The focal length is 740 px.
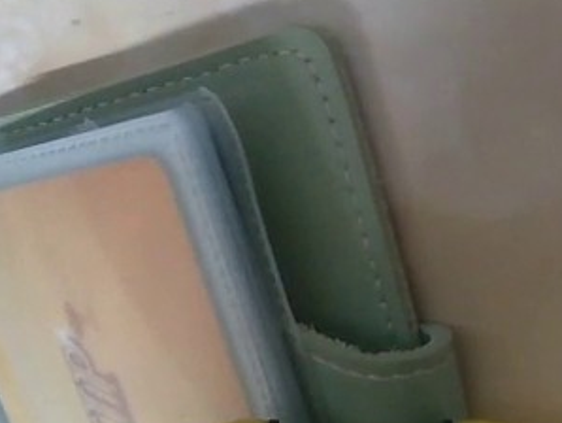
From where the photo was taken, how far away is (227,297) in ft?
0.323

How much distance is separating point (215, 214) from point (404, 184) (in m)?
0.024

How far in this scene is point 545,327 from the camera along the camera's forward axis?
89 mm

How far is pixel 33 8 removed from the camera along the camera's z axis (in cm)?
11.7

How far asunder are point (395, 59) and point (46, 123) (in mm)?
61

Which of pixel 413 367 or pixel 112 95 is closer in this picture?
pixel 413 367

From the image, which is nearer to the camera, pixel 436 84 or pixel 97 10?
pixel 436 84

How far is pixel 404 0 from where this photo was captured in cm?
8.5

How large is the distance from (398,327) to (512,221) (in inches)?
0.81

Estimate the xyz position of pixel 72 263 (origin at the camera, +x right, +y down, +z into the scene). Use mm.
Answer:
(-31, 8, 115)

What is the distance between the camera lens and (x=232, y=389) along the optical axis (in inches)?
4.11

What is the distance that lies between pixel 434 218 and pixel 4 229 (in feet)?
0.228

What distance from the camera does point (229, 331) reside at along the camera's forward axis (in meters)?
0.101

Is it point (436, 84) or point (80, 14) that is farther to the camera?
point (80, 14)

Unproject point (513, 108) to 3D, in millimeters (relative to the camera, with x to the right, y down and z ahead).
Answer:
(27, -12, 83)

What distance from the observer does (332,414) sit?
3.88 inches

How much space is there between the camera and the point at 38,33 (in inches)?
4.64

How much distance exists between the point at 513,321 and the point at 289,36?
4.6cm

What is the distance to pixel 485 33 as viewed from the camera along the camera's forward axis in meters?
0.081

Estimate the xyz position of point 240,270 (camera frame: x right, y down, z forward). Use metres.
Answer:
(-0.005, 0.008, 0.097)

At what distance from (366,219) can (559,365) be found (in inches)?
1.18
